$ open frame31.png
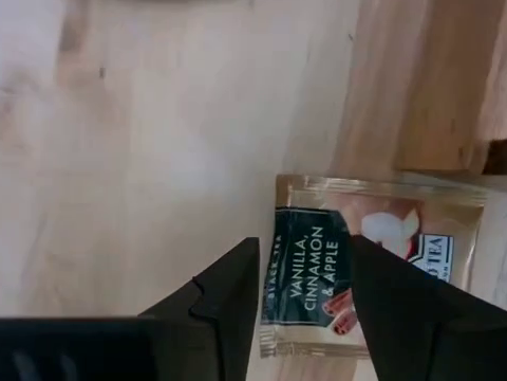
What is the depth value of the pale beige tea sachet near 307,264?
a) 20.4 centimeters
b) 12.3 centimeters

b)

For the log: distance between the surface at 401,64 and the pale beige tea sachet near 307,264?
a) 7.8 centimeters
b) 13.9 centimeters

a)

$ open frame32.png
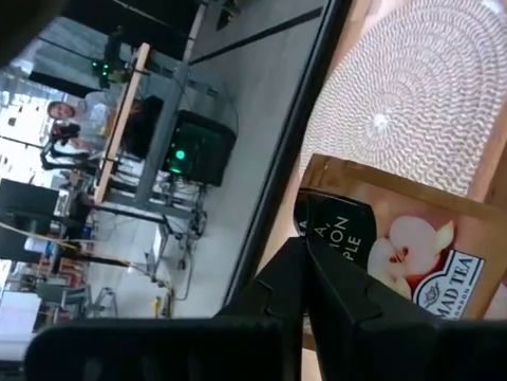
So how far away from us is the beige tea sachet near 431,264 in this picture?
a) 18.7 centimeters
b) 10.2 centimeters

b)

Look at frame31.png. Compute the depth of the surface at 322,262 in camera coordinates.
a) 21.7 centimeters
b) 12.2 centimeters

b)

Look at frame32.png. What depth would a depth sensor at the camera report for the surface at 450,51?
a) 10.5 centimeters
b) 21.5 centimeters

b)

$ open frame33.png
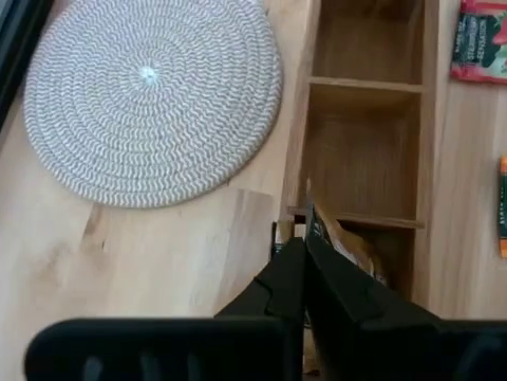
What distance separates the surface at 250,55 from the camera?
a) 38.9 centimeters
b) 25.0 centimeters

b)

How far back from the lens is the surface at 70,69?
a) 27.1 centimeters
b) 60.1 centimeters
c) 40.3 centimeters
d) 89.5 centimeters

a)

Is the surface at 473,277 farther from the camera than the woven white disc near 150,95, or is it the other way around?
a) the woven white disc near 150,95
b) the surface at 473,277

a)

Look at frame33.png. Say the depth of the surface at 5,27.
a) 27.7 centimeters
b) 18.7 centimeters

a)

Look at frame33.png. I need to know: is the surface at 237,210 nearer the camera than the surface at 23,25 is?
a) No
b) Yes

b)

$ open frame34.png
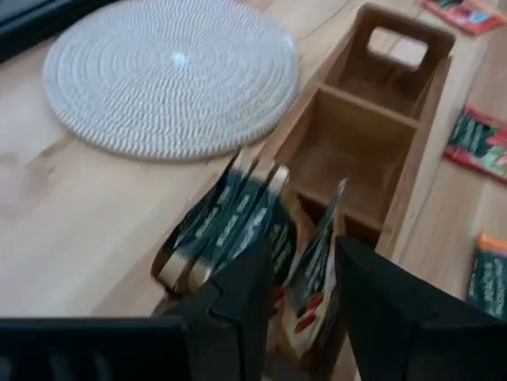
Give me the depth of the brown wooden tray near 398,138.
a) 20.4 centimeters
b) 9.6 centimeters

a)

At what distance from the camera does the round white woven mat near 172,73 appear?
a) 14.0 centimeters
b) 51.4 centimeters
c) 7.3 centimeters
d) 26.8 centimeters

d)

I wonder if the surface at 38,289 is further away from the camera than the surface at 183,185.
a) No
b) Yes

a)

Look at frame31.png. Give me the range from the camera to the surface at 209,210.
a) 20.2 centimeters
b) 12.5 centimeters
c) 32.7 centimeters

b)

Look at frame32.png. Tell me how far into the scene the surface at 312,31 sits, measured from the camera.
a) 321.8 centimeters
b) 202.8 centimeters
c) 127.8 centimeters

b)

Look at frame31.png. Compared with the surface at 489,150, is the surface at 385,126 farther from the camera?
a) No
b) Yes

b)

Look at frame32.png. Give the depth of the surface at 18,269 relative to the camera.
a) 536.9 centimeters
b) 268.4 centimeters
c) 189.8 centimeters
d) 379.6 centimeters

d)

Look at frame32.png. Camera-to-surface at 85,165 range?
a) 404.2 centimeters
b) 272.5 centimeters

b)

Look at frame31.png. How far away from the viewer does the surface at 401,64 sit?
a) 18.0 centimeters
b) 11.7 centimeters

b)

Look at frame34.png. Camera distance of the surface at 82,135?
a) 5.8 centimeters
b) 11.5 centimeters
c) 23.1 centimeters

c)

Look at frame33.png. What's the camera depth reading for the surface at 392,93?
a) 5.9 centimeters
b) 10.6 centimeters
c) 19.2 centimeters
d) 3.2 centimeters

c)

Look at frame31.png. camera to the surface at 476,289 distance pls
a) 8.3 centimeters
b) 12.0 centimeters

b)

